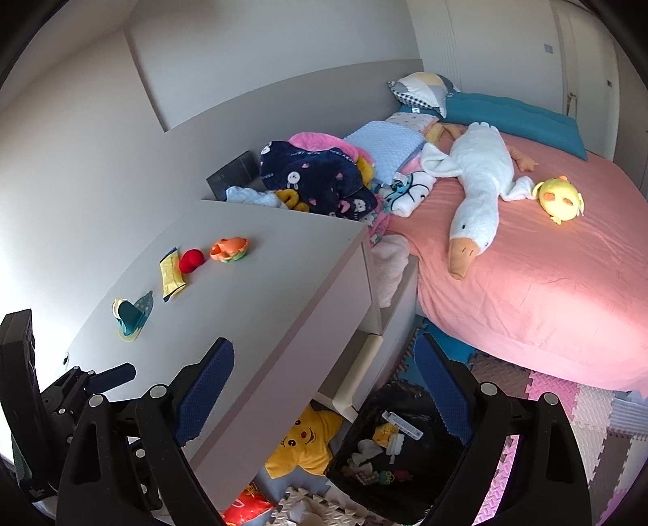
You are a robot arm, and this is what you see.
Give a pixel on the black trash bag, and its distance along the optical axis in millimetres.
(389, 445), 671 millimetres
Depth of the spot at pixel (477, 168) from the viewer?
Roughly 676 millimetres.
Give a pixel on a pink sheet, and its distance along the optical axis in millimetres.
(527, 283), 519 millimetres
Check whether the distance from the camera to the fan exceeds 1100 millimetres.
No fan in view, so I can't say.
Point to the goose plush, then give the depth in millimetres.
(478, 190), 629 millimetres
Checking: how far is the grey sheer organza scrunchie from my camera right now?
There isn't a grey sheer organza scrunchie in this view.
